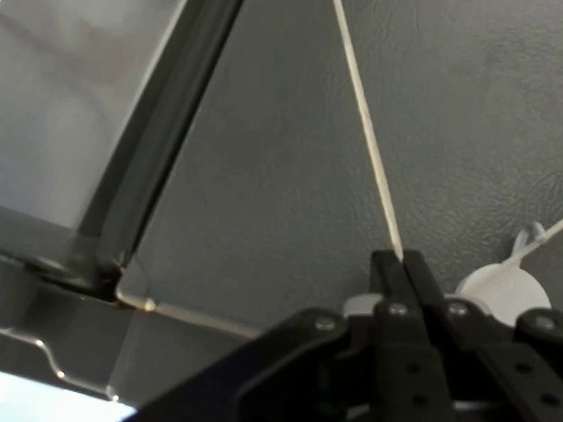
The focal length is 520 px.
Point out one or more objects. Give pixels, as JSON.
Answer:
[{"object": "hanger", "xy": [506, 294]}, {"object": "pale cord", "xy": [370, 134]}]

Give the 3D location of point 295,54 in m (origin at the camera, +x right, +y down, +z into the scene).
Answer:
(0.006, -0.063, 0.213)

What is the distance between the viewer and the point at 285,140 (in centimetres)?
20.0

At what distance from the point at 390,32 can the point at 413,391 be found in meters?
0.169

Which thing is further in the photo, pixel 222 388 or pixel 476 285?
pixel 476 285

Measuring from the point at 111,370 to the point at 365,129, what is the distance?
135mm

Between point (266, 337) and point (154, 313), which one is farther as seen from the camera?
point (154, 313)

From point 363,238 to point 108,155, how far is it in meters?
0.095

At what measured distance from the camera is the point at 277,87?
0.681ft

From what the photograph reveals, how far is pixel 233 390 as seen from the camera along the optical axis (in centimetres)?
9.7

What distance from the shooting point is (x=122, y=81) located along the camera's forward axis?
196 millimetres

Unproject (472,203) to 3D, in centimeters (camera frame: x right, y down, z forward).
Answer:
(7.2, -0.3, 19.5)

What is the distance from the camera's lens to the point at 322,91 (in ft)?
0.681

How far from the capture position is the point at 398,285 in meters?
0.140

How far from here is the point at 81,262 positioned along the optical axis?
0.181 metres

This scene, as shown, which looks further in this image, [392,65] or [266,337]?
[392,65]

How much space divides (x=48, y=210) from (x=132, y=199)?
0.030 metres

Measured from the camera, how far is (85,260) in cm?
18.2
